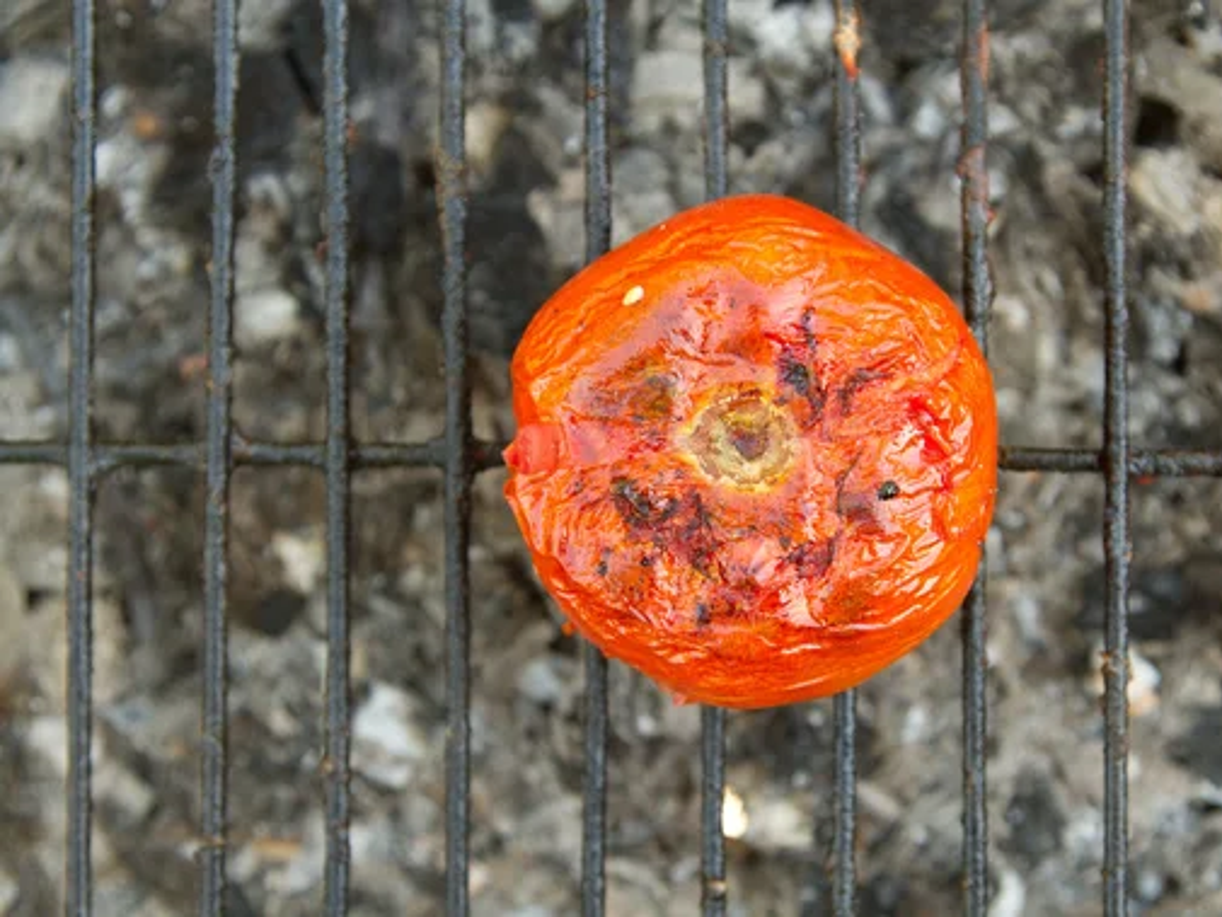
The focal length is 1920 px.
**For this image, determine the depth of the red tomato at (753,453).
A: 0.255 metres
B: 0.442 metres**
A

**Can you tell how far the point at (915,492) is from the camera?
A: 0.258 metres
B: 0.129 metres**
A

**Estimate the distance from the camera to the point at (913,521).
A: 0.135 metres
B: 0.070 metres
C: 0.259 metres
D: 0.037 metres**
C

